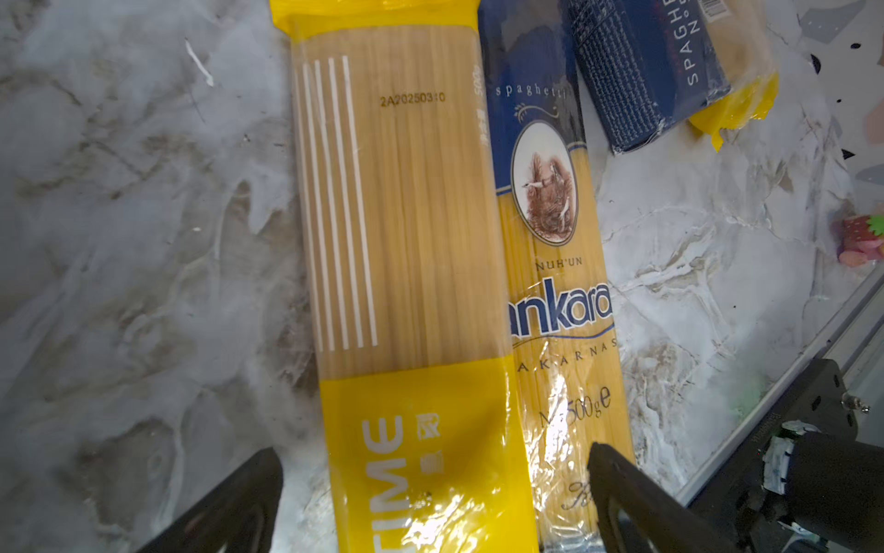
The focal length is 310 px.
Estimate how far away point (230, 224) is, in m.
0.130
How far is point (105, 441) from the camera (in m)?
0.112
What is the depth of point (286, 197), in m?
0.138
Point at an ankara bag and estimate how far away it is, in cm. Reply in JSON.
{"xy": [550, 297], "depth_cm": 14.7}
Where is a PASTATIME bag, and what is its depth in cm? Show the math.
Position in the image: (406, 215)
Opposite edges: (310, 286), (505, 265)
Size in the image = √((505 - 310)² + (286 - 265)²) = 196 px
Real size ≈ 8.1 cm
Distance from the camera = focal length × real size / size in the image = 310 × 8.1 / 196 = 12.8 cm
